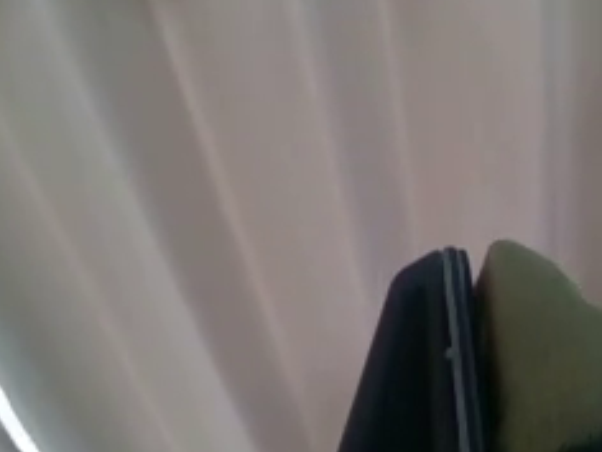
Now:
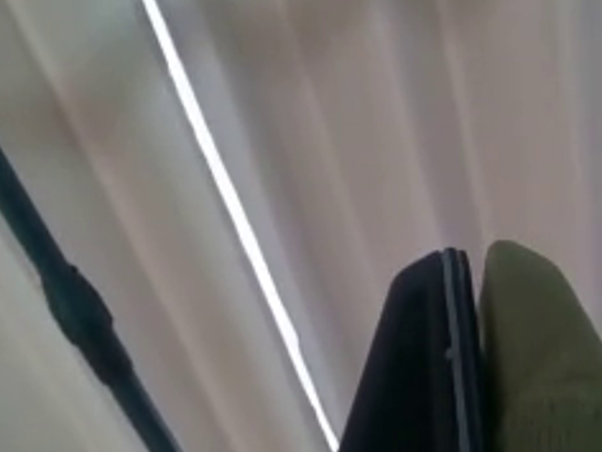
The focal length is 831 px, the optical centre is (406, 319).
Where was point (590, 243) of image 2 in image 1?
[361, 260]
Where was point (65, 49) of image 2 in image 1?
out of view
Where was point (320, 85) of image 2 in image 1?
out of view
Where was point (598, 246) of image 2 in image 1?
[372, 263]
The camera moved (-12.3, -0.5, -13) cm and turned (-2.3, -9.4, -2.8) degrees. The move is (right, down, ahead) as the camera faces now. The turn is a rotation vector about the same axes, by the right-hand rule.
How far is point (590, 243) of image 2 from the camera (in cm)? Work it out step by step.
In image 1: (361, 260)
Lens distortion: small
Corrected for the turn = (361, 260) rotated by (2.3, 9.4, 2.8) degrees = (502, 227)
Shift in x = 502 - 590 = -88 px
Pixels from centre = 502 - 406 = 96 px
Depth = (focal length · move right - pixels from centre · move ahead) / shift = (831 · (-12.3) - 96 · (-13)) / (-88) = (-10221.3 - (-1248)) / (-88) = -8973.3 / (-88) = 102.0 cm
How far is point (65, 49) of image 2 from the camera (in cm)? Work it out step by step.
In image 1: out of view, so can't triangulate
Depth ≈ 73.1 cm
